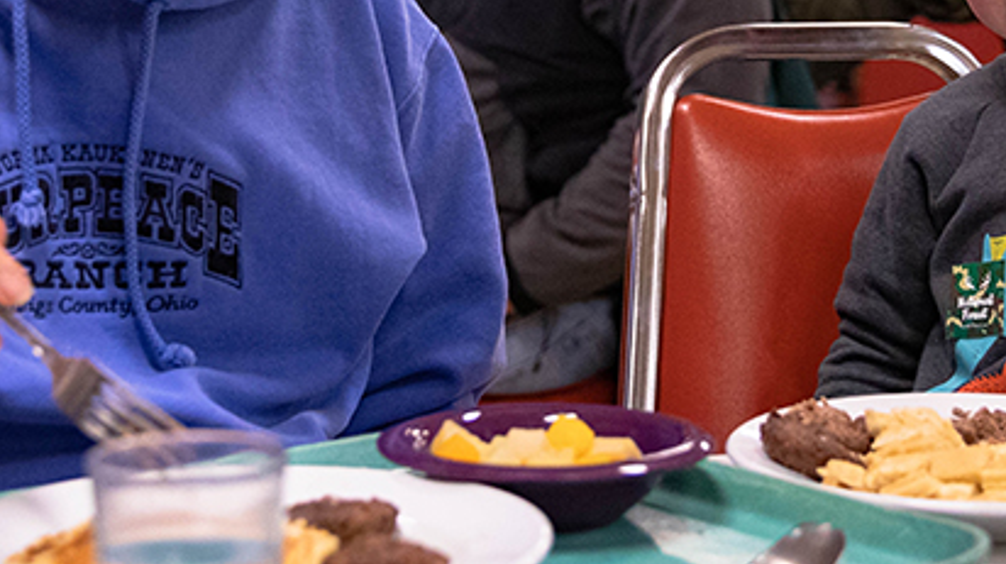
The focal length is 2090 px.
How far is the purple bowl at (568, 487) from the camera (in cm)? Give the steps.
Opposite edges: (377, 441), (706, 457)
Actual size ≈ 15.6 cm
Size in the image = √((706 - 377)² + (457 - 441)²) = 329 px
Distance from the camera = focal length · actual size / size in the image = 2090 · 15.6 / 329 = 99.1 cm
